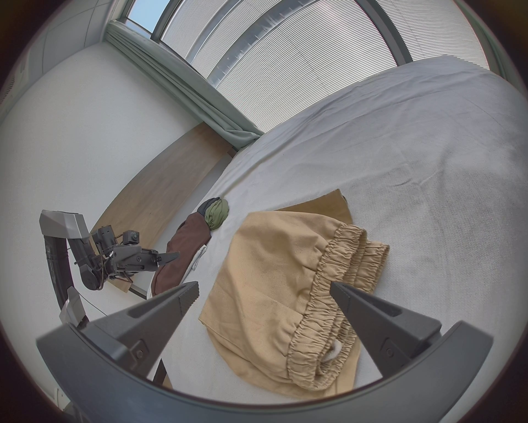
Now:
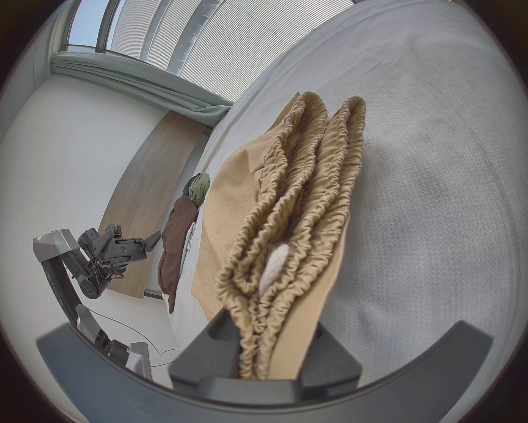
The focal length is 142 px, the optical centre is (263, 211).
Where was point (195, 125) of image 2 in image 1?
[222, 143]
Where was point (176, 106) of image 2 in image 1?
[210, 120]
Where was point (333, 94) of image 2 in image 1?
[364, 195]
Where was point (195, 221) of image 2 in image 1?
[206, 244]
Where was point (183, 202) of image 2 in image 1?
[197, 220]
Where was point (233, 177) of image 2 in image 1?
[267, 242]
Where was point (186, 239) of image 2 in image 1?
[194, 259]
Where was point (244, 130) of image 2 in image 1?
[274, 178]
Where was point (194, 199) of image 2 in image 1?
[209, 222]
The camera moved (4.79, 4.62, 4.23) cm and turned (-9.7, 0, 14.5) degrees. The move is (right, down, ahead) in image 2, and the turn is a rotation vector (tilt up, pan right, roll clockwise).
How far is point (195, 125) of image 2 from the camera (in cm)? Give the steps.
In image 1: (222, 143)
Lens distortion: too large to triangulate
Depth ~ 111.9 cm
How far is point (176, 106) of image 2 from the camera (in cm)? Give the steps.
In image 1: (210, 120)
Lens distortion: too large to triangulate
Depth ~ 90.6 cm
